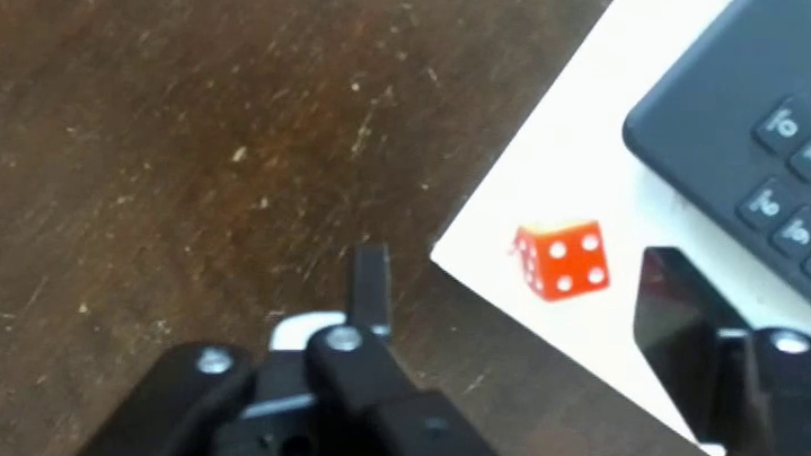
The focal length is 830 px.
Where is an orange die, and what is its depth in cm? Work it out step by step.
Position in the image: (563, 250)
Opposite edges: (556, 224), (568, 297)
Apparent span = sqrt((568 - 556)**2 + (297 - 224)**2) = 74 px
True span ~ 1.6 cm
Depth = focal length * true span / apparent span = 830 * 1.6 / 74 = 17.9 cm
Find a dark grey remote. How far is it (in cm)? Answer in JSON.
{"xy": [789, 128], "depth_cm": 16.1}
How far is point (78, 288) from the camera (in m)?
0.186
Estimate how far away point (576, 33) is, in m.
0.189
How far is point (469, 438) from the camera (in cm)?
9.4
